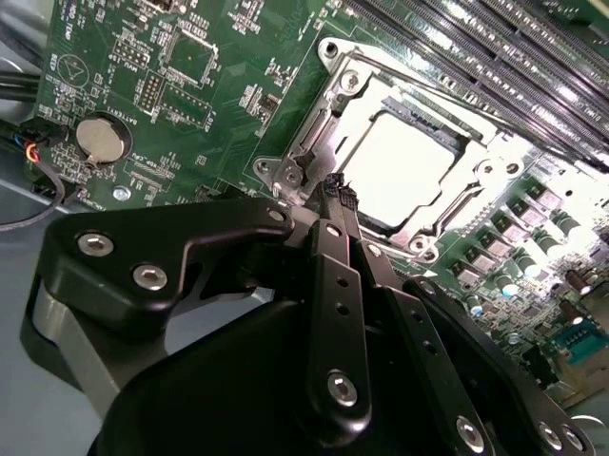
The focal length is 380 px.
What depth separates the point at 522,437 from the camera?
77 millimetres

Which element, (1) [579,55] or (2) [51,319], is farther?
(1) [579,55]

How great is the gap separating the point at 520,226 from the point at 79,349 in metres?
0.181

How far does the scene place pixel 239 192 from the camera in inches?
6.91

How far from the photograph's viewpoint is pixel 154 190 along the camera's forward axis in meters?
0.177

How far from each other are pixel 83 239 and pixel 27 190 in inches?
5.24

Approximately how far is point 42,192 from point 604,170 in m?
0.247

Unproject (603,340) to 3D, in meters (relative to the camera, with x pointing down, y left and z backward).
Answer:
(0.063, -0.164, -0.204)

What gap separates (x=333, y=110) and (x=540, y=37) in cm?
7.8

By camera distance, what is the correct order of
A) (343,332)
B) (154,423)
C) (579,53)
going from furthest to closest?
(579,53) > (343,332) > (154,423)

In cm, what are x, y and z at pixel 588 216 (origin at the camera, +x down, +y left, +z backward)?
(-0.5, -13.5, -17.6)

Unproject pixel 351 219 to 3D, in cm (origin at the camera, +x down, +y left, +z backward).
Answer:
(-0.2, -1.8, -13.9)

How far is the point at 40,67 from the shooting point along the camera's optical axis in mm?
159

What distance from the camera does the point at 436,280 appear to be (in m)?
0.200

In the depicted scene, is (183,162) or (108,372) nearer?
(108,372)

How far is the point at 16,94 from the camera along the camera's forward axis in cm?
16.4

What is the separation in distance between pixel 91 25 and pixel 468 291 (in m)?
0.212

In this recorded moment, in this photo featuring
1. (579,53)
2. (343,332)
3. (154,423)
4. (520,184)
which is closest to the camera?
(154,423)

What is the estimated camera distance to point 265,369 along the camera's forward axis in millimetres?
70

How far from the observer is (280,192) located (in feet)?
0.558

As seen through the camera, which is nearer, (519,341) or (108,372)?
(108,372)

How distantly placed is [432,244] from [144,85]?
0.479 ft

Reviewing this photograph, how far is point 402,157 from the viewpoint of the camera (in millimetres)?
156
